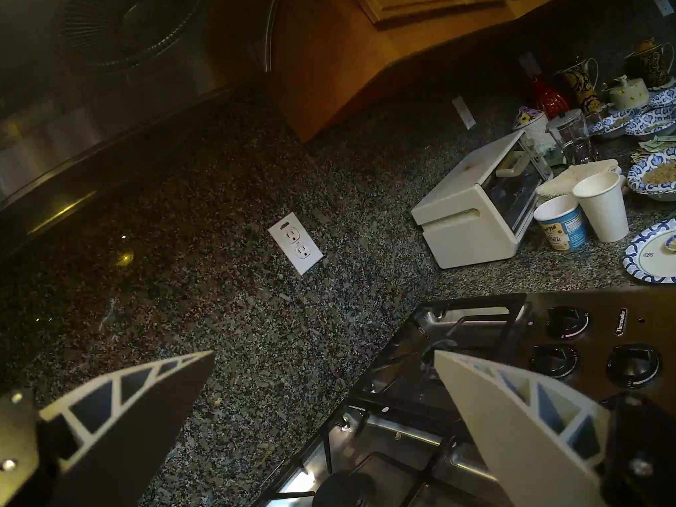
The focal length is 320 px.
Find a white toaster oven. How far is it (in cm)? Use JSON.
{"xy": [475, 218], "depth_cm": 68.9}
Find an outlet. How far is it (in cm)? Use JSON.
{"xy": [290, 234], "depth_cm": 64.4}
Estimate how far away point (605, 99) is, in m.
1.058
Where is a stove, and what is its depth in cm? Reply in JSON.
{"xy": [390, 506], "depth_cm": 36.3}
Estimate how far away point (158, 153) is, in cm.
53.0
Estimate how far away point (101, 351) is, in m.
0.455
